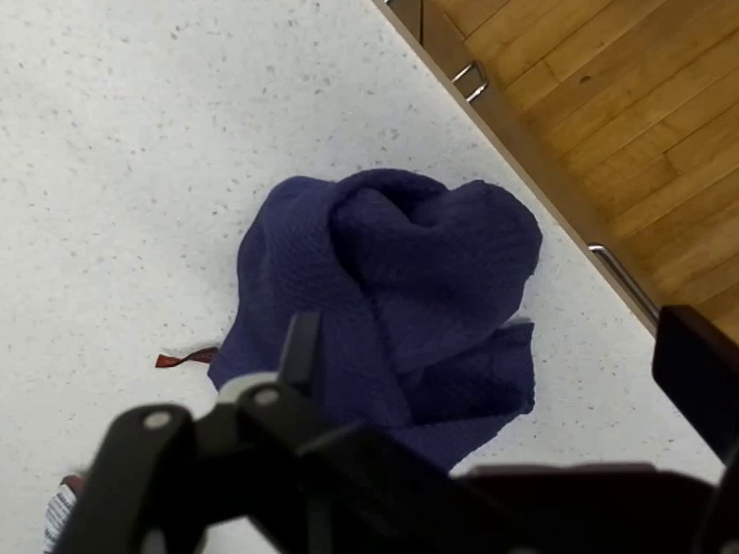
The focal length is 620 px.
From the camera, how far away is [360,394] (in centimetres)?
30.9

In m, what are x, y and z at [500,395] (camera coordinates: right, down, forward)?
(0.070, 0.064, 0.331)

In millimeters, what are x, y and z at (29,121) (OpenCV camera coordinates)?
(-168, -77, 306)

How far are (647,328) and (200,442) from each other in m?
0.289

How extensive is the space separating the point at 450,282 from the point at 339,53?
0.116 metres

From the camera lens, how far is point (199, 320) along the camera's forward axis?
1.172 feet

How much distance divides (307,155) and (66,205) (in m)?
0.133

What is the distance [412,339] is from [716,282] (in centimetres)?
125.6

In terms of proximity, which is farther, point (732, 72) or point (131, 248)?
point (732, 72)

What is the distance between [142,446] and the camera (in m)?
0.101

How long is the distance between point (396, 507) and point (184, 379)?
32.4 cm

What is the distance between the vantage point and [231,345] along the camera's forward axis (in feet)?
1.103

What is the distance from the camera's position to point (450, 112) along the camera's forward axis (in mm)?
288

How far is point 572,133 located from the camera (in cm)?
118.2

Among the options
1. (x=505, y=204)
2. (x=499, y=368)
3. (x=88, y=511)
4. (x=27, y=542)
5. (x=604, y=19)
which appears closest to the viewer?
(x=88, y=511)

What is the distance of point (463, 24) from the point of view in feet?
3.622

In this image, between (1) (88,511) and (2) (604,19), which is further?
(2) (604,19)

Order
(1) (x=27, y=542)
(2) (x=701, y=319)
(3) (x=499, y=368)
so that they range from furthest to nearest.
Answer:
1. (1) (x=27, y=542)
2. (3) (x=499, y=368)
3. (2) (x=701, y=319)

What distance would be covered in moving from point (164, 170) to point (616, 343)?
10.18 inches

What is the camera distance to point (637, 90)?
113.4 cm

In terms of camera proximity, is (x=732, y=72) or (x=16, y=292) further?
(x=732, y=72)

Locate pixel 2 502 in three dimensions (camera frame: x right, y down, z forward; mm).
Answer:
(-269, 166, 458)

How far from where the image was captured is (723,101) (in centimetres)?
113.5
